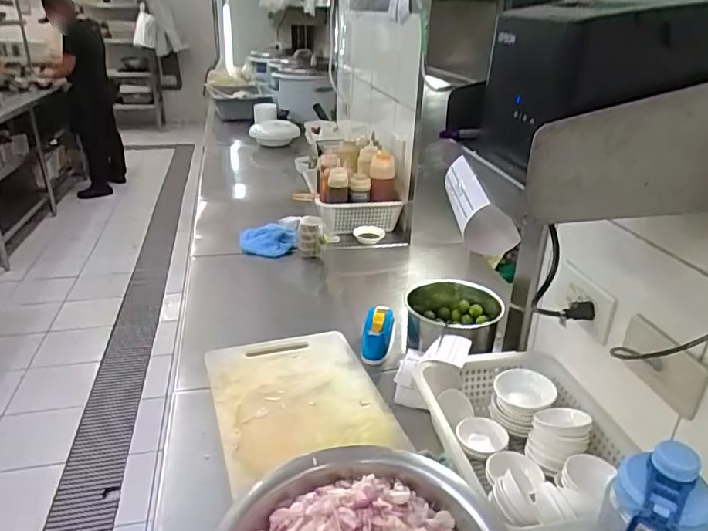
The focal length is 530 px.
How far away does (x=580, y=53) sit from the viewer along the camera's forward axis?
0.41 meters

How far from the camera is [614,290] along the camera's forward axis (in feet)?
2.40

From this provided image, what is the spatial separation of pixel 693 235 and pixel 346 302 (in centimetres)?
109.2

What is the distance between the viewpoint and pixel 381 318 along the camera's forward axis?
1002mm

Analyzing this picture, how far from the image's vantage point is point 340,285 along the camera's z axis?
1562mm

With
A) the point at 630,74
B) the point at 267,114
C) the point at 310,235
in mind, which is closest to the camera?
the point at 630,74

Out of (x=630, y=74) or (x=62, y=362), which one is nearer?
(x=630, y=74)

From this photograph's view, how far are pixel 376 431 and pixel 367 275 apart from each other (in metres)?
0.75

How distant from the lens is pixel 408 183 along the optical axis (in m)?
1.57

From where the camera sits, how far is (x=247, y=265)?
140.1cm

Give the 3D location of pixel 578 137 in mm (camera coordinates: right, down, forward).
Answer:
(169, -96, 402)

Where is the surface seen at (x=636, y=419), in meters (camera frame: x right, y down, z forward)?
(0.423, 0.230, 0.799)

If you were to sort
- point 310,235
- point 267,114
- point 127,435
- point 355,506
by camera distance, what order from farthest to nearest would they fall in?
point 267,114 > point 127,435 > point 310,235 > point 355,506

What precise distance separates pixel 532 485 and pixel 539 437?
0.07 m

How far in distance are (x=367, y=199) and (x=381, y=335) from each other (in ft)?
1.88

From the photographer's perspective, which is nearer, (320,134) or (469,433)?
(469,433)

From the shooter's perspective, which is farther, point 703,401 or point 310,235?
point 310,235

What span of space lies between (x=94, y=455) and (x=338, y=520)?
1.75 m

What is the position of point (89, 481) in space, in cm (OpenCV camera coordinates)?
(-91.0, 74.6, 184.0)

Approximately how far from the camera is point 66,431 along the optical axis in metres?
2.10

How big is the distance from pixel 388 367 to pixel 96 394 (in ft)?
5.53

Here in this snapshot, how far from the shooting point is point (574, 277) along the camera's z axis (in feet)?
2.58

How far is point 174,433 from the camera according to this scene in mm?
829
